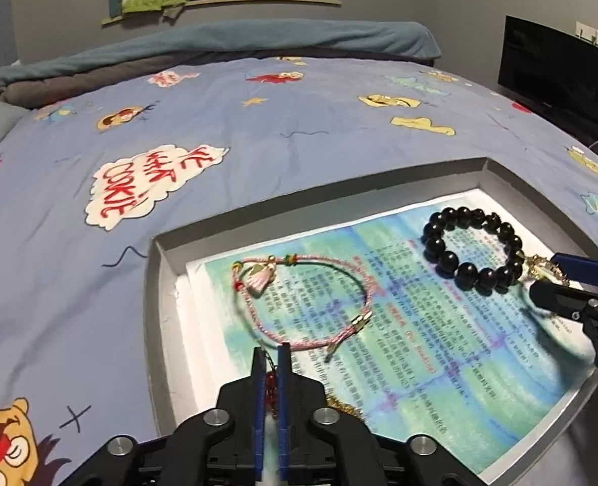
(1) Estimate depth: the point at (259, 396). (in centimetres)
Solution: 8.7 centimetres
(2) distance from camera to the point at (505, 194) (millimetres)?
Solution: 240 millimetres
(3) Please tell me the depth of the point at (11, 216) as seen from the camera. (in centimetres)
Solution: 23.7 centimetres
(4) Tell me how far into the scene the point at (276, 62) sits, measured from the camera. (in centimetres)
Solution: 81.8 centimetres
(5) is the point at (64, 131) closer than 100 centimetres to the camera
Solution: Yes
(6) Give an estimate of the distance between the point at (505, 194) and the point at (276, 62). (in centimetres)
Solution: 79.9 centimetres
